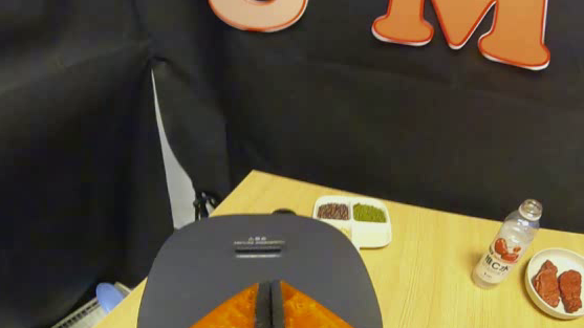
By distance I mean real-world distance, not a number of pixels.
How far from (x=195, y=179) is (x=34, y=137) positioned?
0.680 metres

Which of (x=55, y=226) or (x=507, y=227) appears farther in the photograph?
(x=55, y=226)

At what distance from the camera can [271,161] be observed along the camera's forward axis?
896 millimetres

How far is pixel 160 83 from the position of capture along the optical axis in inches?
39.09

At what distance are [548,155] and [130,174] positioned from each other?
1.192 metres

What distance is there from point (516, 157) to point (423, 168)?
223 mm

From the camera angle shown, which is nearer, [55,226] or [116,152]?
[55,226]

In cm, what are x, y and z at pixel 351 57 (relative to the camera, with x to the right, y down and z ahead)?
(12.8, -25.0, 65.6)

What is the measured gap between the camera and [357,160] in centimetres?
78.1

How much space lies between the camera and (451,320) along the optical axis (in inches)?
17.02

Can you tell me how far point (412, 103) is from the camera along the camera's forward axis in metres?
0.655

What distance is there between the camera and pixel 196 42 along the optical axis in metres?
0.874

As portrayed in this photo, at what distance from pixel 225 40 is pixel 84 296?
1065mm

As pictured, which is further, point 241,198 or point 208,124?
point 208,124

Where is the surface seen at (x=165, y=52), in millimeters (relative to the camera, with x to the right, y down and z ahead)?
(-393, -391, 935)

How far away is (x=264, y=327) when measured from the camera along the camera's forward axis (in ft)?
0.382

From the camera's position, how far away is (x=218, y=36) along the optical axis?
781mm
